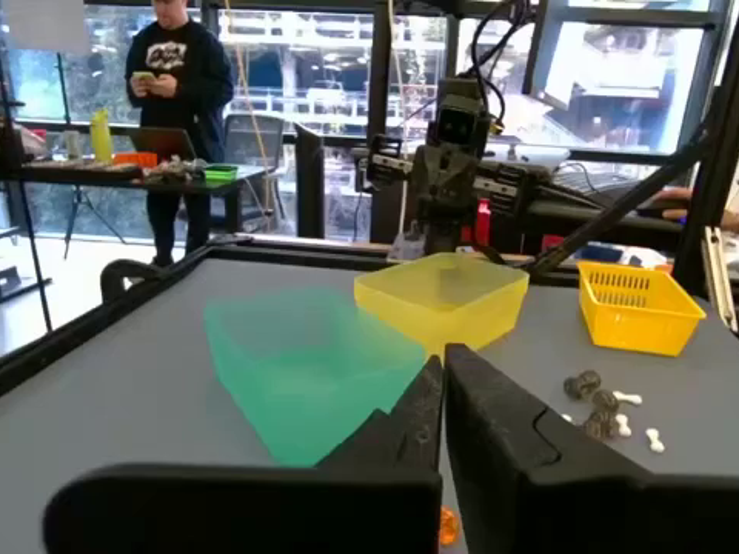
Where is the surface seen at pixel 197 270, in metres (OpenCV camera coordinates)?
(-0.250, -0.010, 0.735)

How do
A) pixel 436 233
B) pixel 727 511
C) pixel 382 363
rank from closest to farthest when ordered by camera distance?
1. pixel 727 511
2. pixel 382 363
3. pixel 436 233

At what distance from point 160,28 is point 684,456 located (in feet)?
8.73

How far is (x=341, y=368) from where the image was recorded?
47.6 centimetres

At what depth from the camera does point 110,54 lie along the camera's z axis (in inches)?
116.21

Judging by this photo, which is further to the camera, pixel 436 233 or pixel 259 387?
pixel 436 233

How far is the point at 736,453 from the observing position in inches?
14.68

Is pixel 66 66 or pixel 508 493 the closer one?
pixel 508 493

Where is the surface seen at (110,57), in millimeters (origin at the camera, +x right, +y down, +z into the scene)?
(-1518, -1285, 2954)

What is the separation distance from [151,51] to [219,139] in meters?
0.48

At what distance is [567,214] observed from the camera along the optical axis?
3.114ft

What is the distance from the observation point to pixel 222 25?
9.768ft

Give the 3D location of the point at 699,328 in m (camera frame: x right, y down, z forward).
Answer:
(0.412, 0.064, 0.604)

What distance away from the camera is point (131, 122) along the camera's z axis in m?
3.04

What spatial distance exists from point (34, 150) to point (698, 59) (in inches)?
130.72

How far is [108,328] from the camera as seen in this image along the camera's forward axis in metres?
0.54

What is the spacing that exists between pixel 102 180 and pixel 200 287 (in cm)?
152.8

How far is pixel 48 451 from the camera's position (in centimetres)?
35.2

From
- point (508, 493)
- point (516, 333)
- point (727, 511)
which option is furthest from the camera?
point (516, 333)

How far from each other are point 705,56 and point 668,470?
3127mm

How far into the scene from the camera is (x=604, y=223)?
2.365 ft

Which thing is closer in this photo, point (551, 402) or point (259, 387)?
point (259, 387)

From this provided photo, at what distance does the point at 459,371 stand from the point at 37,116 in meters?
3.66
